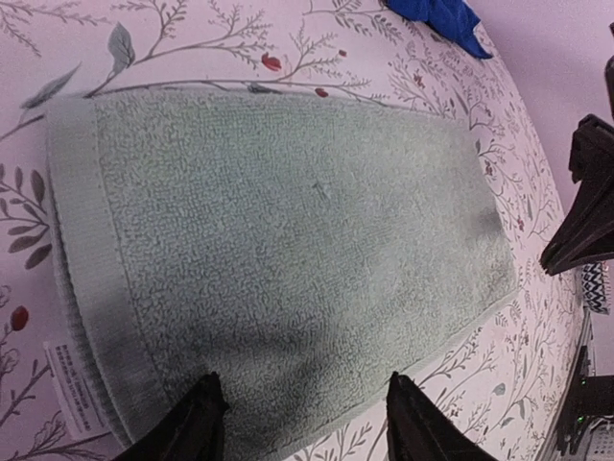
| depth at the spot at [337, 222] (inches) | 5.6 |
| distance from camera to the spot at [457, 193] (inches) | 8.4 |
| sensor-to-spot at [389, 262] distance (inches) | 6.0 |
